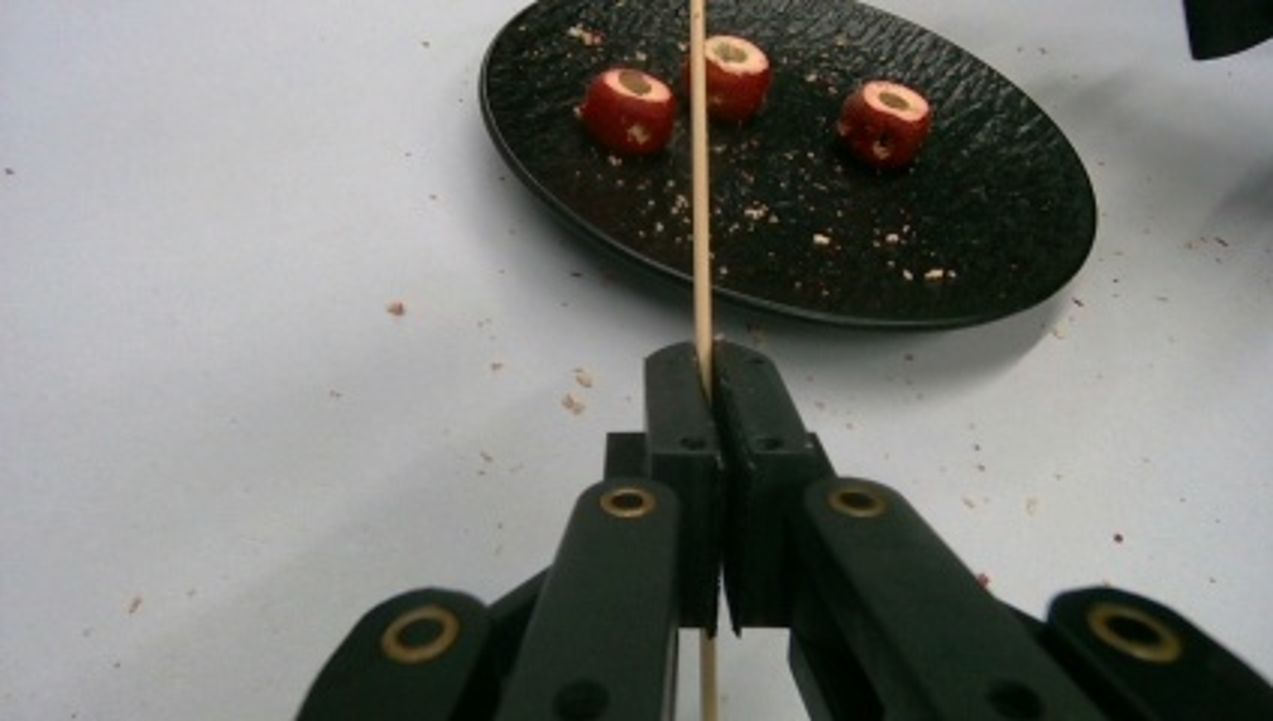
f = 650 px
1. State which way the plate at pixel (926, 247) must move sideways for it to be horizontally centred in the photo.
Left
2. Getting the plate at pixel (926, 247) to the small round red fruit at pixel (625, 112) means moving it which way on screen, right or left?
Left
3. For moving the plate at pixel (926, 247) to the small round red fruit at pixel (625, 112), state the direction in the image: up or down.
Up
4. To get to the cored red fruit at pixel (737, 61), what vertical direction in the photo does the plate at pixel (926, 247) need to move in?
Up
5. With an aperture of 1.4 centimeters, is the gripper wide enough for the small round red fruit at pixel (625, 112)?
No
